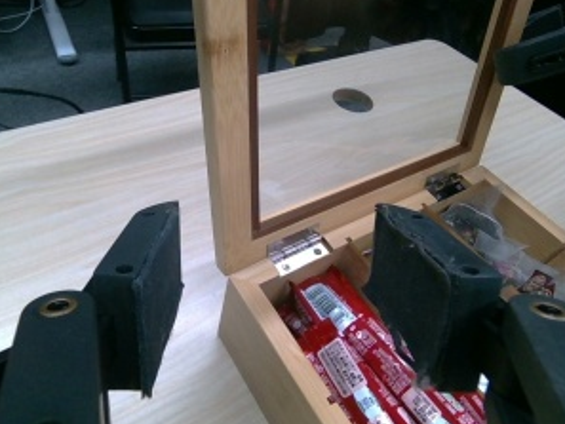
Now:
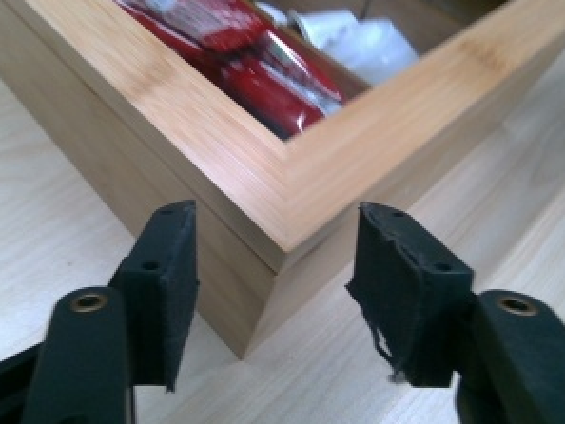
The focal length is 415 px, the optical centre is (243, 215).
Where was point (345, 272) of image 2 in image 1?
out of view
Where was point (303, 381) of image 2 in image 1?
out of view
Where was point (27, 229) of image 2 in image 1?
out of view
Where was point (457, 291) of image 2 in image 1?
on the gripper
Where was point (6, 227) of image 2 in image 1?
out of view
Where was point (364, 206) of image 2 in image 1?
on the gripper
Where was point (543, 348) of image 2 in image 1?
on the gripper
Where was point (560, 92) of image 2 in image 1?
out of view
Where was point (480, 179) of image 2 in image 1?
out of view
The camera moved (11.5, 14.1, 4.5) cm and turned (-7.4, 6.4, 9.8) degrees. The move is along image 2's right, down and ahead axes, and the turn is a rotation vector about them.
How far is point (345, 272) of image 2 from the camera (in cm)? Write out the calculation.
In image 1: out of view, so can't triangulate
Depth ≈ 18.9 cm
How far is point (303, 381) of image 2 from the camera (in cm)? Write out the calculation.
In image 1: out of view, so can't triangulate
Depth ≈ 16.0 cm
